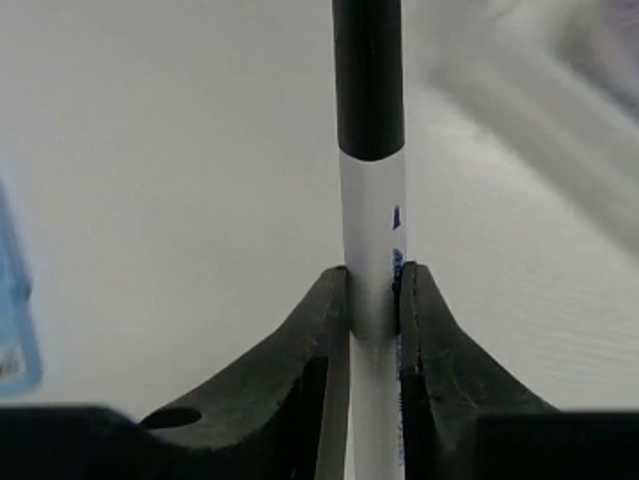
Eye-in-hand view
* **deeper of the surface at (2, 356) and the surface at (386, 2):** the surface at (2, 356)
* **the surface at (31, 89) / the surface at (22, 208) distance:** 2.0 inches
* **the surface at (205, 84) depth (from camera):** 12.0 inches
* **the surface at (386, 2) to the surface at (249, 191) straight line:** 7.4 inches
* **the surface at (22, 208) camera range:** 12.4 inches
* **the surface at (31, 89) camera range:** 12.4 inches
